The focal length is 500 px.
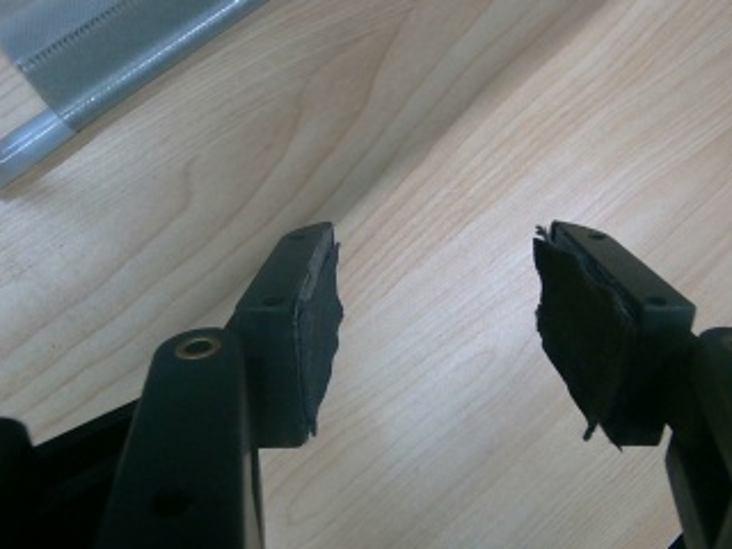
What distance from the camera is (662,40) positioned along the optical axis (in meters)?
0.222

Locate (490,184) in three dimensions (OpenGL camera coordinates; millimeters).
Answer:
(53, 38, -208)

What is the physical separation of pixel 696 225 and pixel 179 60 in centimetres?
23.5

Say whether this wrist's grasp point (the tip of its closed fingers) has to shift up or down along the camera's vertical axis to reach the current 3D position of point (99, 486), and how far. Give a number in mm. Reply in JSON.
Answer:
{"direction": "down", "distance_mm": 26}

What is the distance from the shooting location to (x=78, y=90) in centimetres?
18.5

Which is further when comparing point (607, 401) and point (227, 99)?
point (227, 99)

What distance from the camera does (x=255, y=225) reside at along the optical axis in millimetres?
194

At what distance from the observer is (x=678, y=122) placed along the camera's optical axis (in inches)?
8.75

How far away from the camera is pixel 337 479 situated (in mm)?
195

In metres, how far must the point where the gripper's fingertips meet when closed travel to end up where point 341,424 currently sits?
0.106

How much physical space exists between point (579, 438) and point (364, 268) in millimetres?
120

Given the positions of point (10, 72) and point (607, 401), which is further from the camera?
point (10, 72)

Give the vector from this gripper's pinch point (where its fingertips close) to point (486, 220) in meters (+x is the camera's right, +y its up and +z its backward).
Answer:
(0.032, 0.025, -0.097)

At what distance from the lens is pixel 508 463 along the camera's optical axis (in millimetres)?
205

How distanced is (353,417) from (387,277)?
5.7 cm

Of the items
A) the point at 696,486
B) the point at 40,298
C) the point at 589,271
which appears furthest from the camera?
the point at 40,298

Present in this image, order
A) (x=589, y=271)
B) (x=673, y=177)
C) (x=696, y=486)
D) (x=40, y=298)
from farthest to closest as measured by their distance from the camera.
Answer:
(x=673, y=177) → (x=40, y=298) → (x=589, y=271) → (x=696, y=486)

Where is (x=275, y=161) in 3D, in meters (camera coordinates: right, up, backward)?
(-0.034, 0.044, -0.196)

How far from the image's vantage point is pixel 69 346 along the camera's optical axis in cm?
18.4

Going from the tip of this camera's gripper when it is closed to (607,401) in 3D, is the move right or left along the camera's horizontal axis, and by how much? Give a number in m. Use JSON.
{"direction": "right", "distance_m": 0.022}

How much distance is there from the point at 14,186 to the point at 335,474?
0.155 metres

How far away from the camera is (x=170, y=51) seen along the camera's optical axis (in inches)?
7.48

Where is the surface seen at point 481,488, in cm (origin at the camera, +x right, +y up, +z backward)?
(4.8, -8.9, -20.3)

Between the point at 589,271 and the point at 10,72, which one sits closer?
the point at 589,271

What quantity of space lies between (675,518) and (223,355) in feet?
0.772

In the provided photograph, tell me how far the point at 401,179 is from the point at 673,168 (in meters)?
0.131

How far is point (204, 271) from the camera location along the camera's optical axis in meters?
0.191
